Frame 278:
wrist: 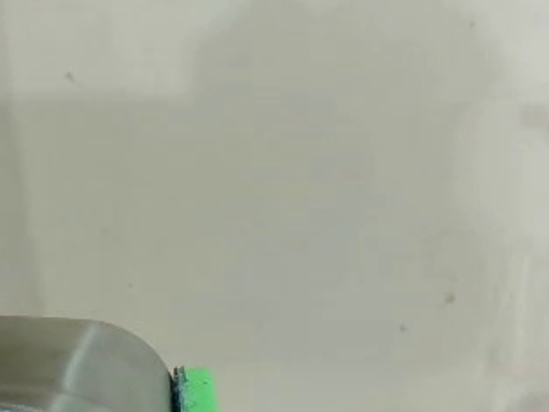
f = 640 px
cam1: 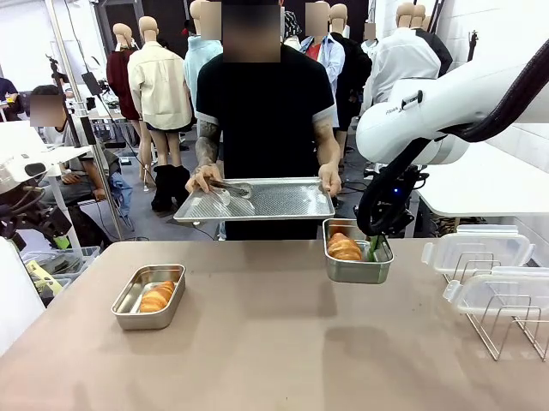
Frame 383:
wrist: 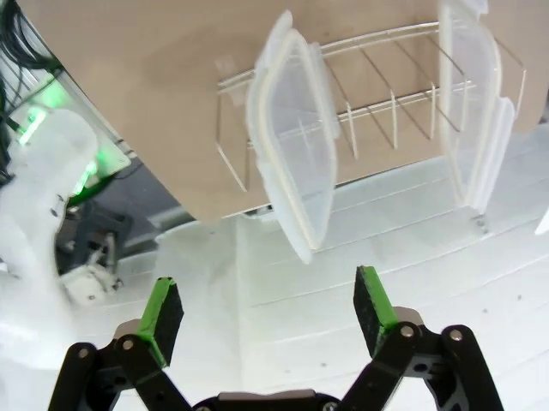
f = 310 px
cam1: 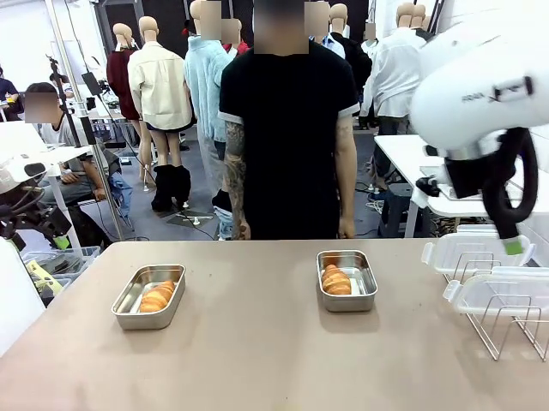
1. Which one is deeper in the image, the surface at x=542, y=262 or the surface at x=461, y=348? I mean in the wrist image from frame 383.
The surface at x=542, y=262.
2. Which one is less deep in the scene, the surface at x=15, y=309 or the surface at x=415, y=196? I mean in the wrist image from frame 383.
The surface at x=15, y=309.
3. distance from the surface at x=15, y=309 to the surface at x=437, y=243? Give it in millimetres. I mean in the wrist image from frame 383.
1504 mm.
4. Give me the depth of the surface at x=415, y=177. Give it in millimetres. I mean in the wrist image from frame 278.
267 mm.
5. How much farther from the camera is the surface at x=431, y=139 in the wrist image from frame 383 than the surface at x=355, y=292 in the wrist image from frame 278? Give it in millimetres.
100 mm.
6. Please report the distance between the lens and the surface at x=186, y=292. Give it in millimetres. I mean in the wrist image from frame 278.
281 mm.
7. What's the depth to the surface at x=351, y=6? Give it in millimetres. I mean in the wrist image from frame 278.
248 mm.
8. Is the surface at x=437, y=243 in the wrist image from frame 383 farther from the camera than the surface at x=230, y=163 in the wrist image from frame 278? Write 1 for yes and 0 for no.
1
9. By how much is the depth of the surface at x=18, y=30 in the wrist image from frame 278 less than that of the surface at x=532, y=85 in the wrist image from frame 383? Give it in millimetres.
58 mm.
